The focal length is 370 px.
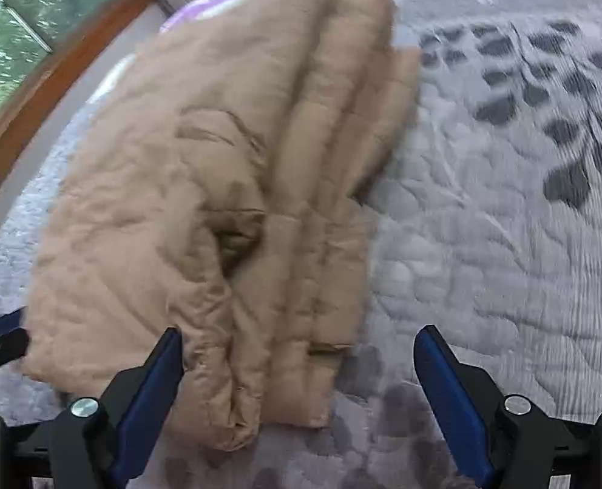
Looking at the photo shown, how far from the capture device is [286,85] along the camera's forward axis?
0.521 feet

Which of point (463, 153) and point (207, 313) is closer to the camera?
point (207, 313)

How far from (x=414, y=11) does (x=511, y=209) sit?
21.3 centimetres

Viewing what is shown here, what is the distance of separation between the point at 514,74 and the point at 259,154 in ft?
0.50

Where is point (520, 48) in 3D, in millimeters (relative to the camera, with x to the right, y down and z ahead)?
(135, -120, 178)

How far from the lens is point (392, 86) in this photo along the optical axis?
0.19m

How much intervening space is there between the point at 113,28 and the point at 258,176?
6.348 feet

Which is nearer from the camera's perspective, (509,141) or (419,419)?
(419,419)

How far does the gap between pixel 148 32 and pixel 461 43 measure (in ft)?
6.45

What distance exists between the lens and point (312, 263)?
14.9 cm

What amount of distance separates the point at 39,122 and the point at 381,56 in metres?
1.63

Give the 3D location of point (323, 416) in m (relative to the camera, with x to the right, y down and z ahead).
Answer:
(0.008, 0.064, 0.128)

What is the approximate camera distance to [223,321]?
0.12m

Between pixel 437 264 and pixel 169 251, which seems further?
pixel 437 264

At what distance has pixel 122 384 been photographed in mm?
79

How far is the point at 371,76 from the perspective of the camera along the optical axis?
0.627 feet

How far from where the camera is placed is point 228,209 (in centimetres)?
13.0

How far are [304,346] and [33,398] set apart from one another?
265mm

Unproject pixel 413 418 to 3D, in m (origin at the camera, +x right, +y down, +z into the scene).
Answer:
(0.039, 0.061, 0.116)

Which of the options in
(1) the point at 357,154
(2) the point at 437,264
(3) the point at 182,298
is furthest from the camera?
(1) the point at 357,154

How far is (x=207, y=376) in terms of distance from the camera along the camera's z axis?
4.31 inches

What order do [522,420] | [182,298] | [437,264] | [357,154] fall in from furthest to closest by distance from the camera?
1. [357,154]
2. [437,264]
3. [182,298]
4. [522,420]

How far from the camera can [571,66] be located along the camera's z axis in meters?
0.15
